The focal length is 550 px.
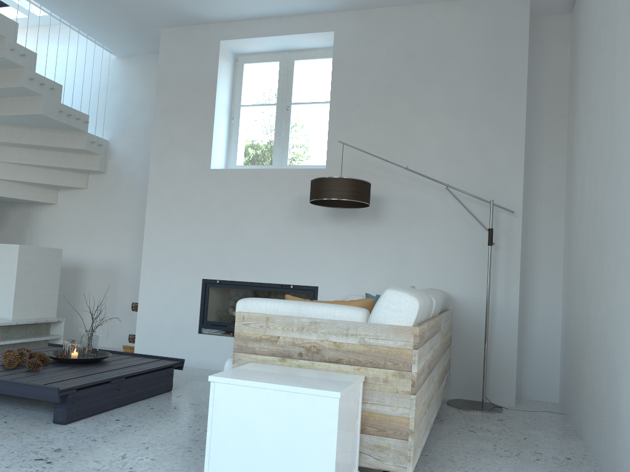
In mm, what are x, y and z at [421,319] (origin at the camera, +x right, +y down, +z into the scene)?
(476, 346, 2448)

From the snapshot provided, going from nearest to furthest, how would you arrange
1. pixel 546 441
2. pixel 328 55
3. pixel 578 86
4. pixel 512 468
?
pixel 512 468
pixel 546 441
pixel 578 86
pixel 328 55

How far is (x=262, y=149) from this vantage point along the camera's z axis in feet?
17.3

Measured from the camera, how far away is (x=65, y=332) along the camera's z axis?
6.05 meters

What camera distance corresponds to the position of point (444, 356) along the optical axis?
3.56 m

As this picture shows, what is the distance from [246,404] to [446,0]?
12.7 feet

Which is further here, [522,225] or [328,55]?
[328,55]

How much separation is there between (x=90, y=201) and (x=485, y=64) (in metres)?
4.35

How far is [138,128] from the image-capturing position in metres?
5.98

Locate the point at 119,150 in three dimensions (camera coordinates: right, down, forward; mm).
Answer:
(-2167, -1026, 6033)

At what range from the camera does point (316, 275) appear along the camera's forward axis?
4.67m

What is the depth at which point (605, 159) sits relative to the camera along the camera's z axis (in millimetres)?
2953

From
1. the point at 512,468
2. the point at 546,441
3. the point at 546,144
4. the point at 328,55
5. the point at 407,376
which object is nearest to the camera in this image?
the point at 407,376

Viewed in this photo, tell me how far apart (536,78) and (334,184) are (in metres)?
2.07

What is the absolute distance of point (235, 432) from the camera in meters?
1.94

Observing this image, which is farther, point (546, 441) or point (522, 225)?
point (522, 225)

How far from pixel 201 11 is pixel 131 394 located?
11.2 feet

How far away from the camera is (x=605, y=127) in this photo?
2.99m

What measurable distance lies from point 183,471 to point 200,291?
272cm

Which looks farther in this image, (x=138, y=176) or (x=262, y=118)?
(x=138, y=176)

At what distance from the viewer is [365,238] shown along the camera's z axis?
4571 mm

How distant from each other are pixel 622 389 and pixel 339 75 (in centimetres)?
337

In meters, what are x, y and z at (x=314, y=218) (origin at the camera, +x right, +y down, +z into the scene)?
(-0.01, -0.21, 4.72)
